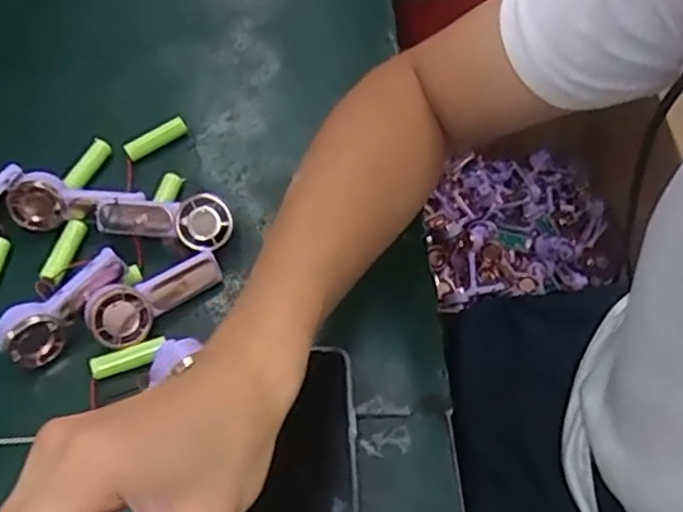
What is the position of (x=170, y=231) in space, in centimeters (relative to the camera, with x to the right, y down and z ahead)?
(-12.1, -1.7, 50.0)

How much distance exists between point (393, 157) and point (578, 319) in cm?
28.6

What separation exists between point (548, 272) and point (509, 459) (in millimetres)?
588

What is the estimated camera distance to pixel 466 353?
2.014 ft

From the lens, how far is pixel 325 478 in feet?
1.397

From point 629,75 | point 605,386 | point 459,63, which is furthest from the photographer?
point 605,386

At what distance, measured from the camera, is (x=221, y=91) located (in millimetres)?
588

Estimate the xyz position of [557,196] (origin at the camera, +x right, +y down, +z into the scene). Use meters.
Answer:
(0.365, -0.101, 1.209)

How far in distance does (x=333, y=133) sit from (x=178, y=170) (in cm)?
16.6

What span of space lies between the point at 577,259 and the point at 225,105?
751 millimetres

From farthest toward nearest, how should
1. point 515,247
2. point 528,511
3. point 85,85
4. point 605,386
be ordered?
1. point 515,247
2. point 85,85
3. point 528,511
4. point 605,386

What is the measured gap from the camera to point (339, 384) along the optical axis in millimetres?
456

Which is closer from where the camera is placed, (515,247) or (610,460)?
(610,460)

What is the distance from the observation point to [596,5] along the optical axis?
0.334 meters

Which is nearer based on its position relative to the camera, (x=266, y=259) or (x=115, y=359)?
(x=266, y=259)

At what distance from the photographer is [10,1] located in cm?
70.2

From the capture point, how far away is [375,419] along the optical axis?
0.445 m

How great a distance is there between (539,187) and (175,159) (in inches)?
31.57

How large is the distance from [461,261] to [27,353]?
76.0 centimetres

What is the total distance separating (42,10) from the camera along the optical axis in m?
0.719

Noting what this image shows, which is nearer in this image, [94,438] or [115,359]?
[94,438]

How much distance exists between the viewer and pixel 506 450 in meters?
0.588

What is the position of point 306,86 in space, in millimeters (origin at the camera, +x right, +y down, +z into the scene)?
(-29, -142, 597)
